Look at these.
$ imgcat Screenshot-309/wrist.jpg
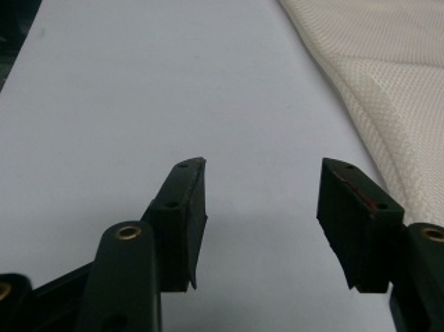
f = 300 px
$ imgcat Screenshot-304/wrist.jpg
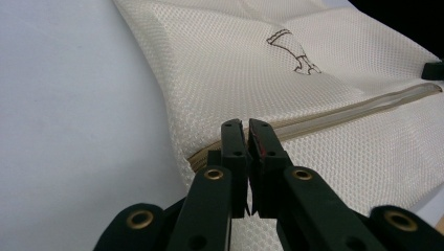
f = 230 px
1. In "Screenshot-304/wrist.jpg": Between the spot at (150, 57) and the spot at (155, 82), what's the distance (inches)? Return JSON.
{"result_in": 0.9}
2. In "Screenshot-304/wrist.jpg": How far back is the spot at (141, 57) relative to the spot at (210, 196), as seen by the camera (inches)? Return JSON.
{"result_in": 5.6}
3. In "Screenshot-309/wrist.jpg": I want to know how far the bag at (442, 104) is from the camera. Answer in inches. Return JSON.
{"result_in": 9.3}
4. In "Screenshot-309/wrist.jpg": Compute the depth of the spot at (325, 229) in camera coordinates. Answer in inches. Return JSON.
{"result_in": 3.8}
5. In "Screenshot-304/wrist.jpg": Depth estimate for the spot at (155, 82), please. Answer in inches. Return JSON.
{"result_in": 7.7}
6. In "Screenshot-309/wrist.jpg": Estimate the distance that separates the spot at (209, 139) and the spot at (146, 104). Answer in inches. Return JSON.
{"result_in": 1.9}
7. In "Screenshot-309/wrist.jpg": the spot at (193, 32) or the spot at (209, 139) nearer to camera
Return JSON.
{"result": "spot at (209, 139)"}
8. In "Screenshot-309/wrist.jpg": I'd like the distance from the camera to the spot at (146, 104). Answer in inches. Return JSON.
{"result_in": 7.6}
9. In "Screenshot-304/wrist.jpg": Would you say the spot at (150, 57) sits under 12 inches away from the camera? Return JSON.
{"result": true}
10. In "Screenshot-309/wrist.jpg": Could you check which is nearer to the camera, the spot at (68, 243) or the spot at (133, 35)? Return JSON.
{"result": "spot at (68, 243)"}
